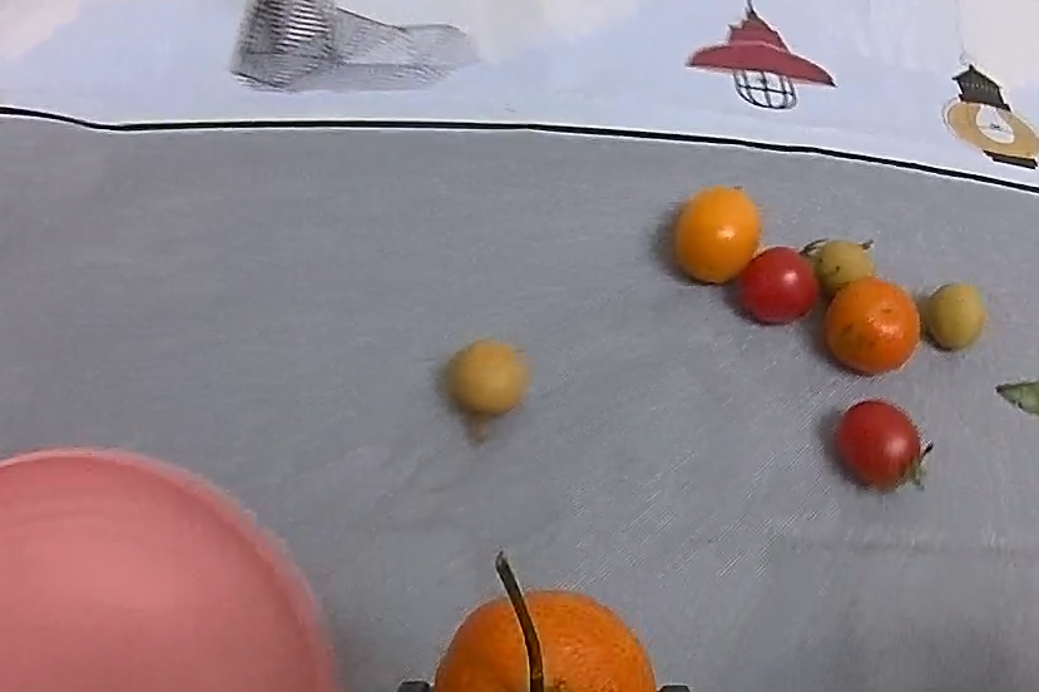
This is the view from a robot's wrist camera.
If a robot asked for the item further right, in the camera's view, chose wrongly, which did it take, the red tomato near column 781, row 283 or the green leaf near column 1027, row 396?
the red tomato
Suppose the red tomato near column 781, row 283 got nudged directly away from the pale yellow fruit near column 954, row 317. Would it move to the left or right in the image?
left
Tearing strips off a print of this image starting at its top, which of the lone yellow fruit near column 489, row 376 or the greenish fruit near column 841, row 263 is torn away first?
the greenish fruit
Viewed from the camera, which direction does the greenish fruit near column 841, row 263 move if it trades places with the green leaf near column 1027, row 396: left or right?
right
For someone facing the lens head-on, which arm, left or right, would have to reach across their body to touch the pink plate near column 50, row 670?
left
